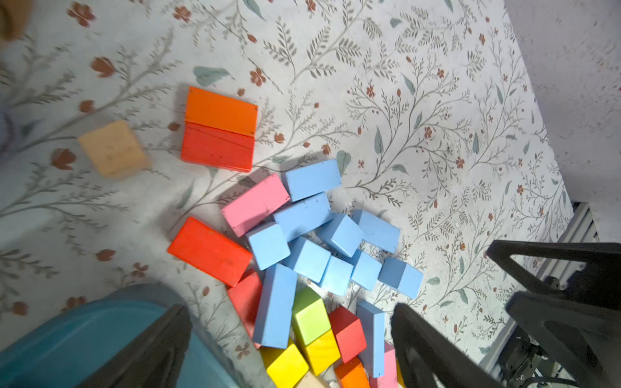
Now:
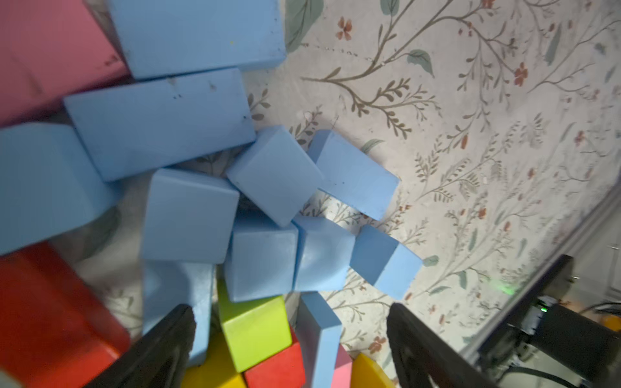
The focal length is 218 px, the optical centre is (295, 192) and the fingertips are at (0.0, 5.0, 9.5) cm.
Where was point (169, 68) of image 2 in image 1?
[302, 196]
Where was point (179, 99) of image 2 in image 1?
[306, 208]
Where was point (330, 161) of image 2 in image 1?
[364, 224]
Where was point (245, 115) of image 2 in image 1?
[328, 209]
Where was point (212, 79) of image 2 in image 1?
[316, 198]
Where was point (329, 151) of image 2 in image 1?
[363, 219]
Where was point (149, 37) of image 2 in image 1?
[297, 187]
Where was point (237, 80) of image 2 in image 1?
[324, 196]
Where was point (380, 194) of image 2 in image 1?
[390, 237]
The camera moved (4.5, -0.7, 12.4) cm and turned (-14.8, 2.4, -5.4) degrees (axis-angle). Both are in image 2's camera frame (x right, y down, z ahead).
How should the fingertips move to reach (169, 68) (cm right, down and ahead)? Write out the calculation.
In image 1: (302, 196)
Lens distortion: small
With the camera's turn undone = (302, 196) rotated by (14.8, -2.4, 5.4) degrees = (295, 139)
Parallax in x = 295 − 169 = 126 px
Pixels from centre = 295 − 295 = 0 px
Depth = (focal length × move right − pixels from centre × move ahead) ÷ parallax = (218 × 4.5 − 0 × 12.4) ÷ 126 = (981 − 0) ÷ 126 = 981 ÷ 126 = 7.8 cm
Right of the camera ≈ -4.5 cm
Down from the camera ≈ -4.2 cm
From the fingertips = (right, down, depth) − fingertips = (-4.5, -4.2, 7.8) − (0.0, 5.0, 9.5) = (-4.5, -9.2, -1.7) cm
If I closed now, would that point be between the fingertips? no
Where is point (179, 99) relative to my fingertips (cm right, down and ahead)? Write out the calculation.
In image 1: (306, 208)
Lens distortion: small
With the camera's turn undone = (306, 208) rotated by (14.8, -2.4, 5.4) degrees = (298, 152)
Parallax in x = 298 − 179 = 119 px
Pixels from centre = 298 − 295 = 3 px
Depth = (focal length × move right − pixels from centre × move ahead) ÷ parallax = (218 × 4.5 − 3 × 12.4) ÷ 119 = (981 − 37.2) ÷ 119 = 943.8 ÷ 119 = 7.9 cm
Right of the camera ≈ -4.2 cm
Down from the camera ≈ -3.2 cm
From the fingertips = (right, down, depth) − fingertips = (-4.2, -3.2, 7.9) − (0.0, 5.0, 9.5) = (-4.2, -8.2, -1.6) cm
If I closed now, would that point be between the fingertips? no
